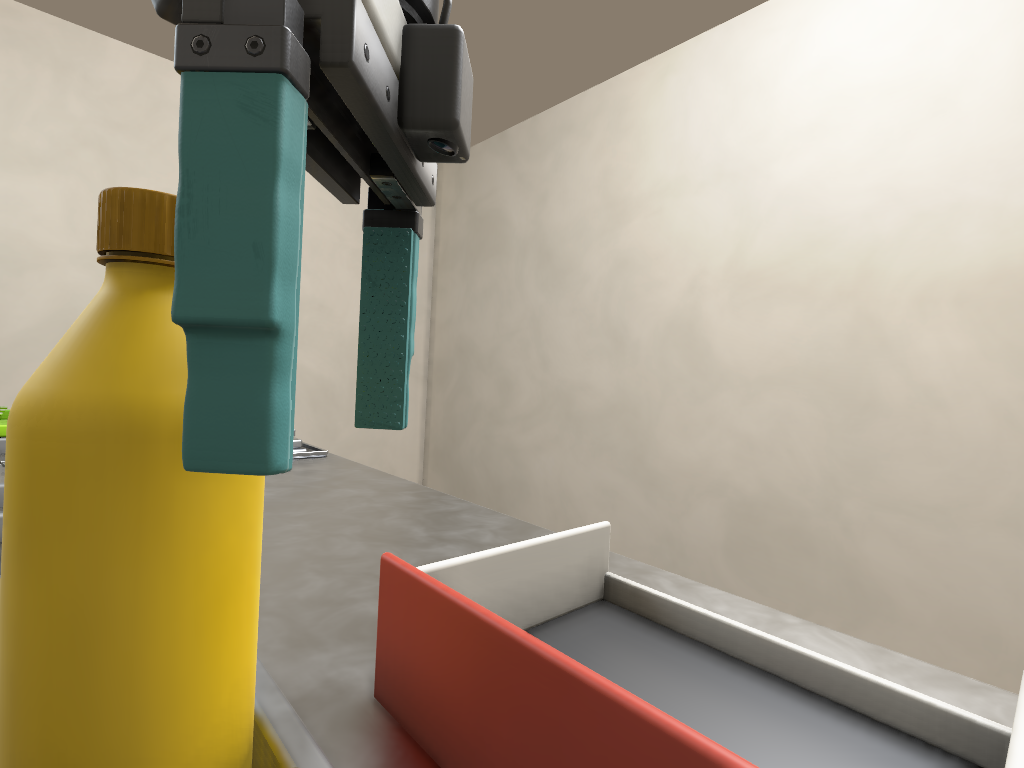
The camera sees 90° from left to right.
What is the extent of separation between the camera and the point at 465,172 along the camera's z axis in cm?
304.1

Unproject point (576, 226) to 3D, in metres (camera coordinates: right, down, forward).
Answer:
(0.301, -0.735, 2.381)

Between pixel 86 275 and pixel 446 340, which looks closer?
pixel 86 275

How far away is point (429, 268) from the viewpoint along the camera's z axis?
325.3 cm

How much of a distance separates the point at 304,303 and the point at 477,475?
4.350ft

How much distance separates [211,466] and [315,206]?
9.758ft

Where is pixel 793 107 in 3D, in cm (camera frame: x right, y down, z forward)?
(93.4, -91.7, 169.3)

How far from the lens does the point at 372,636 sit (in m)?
0.39

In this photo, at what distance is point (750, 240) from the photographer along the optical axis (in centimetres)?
178.4

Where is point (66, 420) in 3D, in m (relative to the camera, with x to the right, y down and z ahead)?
(-0.154, 0.013, 0.177)

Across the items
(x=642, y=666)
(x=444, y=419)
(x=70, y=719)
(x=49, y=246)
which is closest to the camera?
(x=70, y=719)

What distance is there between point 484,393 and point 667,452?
3.807 ft

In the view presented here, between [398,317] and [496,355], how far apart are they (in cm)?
253.6

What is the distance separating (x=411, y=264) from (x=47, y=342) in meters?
2.58

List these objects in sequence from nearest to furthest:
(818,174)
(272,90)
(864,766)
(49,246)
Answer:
(272,90) → (864,766) → (818,174) → (49,246)

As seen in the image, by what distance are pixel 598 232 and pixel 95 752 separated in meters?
2.32

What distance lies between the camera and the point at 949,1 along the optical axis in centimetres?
140.3

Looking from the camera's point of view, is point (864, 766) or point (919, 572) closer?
point (864, 766)

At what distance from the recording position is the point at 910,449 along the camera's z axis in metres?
1.44

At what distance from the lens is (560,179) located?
2466mm

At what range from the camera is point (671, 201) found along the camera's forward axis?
6.620ft

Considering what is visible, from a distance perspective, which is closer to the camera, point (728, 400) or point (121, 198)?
point (121, 198)

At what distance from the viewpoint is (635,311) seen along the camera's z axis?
2.13m
